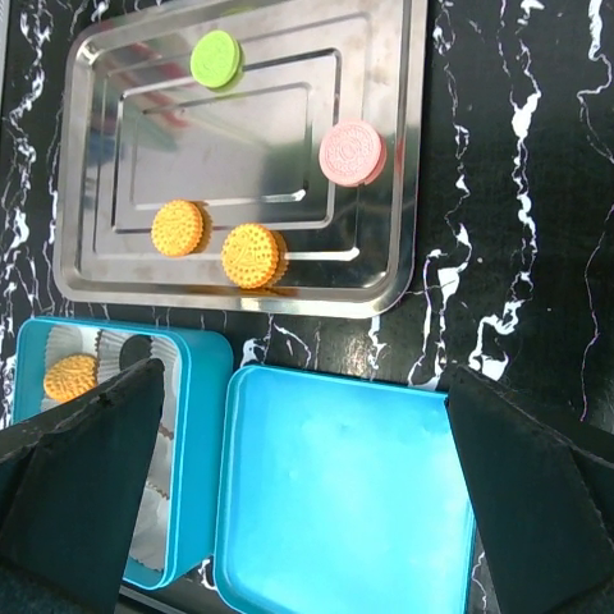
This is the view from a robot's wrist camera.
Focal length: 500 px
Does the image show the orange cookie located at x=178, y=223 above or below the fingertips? Above.
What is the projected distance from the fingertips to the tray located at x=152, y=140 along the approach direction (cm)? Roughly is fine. 32cm.
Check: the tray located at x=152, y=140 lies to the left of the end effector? Yes.
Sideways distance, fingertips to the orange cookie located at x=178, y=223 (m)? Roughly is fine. Left by 0.10m.
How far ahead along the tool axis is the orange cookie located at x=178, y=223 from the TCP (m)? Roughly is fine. 0.24m.
